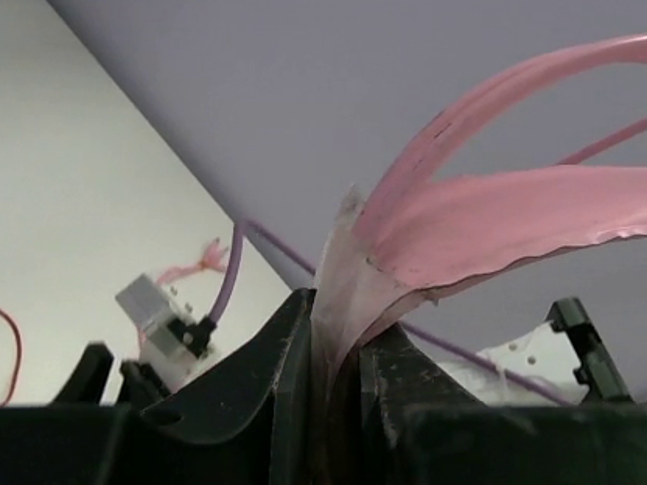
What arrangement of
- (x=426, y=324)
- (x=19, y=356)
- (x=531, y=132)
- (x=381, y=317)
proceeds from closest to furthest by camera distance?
(x=381, y=317), (x=19, y=356), (x=531, y=132), (x=426, y=324)

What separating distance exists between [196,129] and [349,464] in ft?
2.856

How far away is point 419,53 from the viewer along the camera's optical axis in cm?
78.8

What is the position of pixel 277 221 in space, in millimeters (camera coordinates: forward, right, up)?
(948, -70, 33)

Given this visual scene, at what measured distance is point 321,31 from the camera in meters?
0.818

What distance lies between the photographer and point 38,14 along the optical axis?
0.871m

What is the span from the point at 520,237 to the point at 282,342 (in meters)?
0.053

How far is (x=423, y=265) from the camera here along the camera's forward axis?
116 mm

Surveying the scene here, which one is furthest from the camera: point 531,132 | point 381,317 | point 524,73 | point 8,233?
point 531,132

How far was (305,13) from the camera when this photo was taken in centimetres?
81.5

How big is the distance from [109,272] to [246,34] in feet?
1.243

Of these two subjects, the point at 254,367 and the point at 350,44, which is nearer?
the point at 254,367

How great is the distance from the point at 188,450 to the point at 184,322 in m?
0.317

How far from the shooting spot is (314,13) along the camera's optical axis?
811 mm

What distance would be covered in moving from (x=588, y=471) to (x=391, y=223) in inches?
3.94

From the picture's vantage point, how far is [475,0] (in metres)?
0.742

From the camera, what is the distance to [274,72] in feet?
2.820

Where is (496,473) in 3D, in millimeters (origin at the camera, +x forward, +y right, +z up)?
(31, 9, -12)

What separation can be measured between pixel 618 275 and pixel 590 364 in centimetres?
37.7

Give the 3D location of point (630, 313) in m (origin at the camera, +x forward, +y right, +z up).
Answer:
(0.821, 0.428, -0.099)

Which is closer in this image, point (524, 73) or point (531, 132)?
point (524, 73)

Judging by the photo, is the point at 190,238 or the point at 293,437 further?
the point at 190,238

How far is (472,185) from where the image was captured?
0.141m
